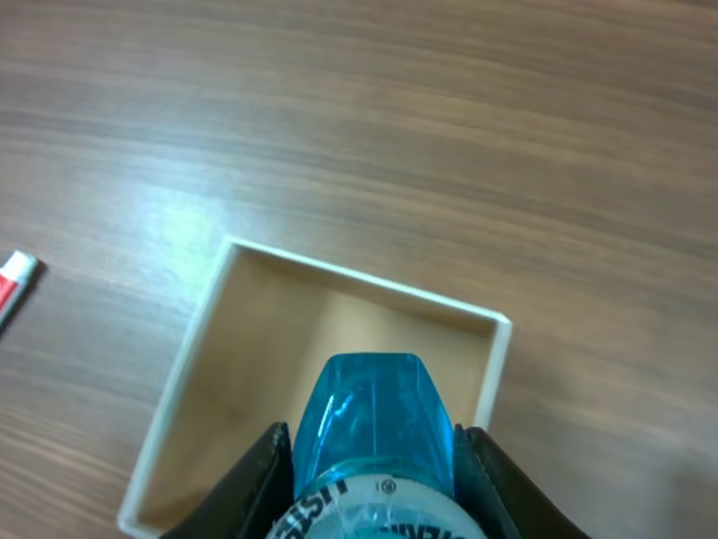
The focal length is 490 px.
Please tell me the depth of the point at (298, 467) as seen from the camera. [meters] Approx. 0.094 m
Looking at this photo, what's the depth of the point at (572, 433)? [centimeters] Approx. 35.4 cm
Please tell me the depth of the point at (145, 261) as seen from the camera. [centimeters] Approx. 44.1 cm
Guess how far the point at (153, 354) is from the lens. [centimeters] Approx. 42.0 cm
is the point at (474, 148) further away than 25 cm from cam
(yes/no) Yes
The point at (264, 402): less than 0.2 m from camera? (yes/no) No
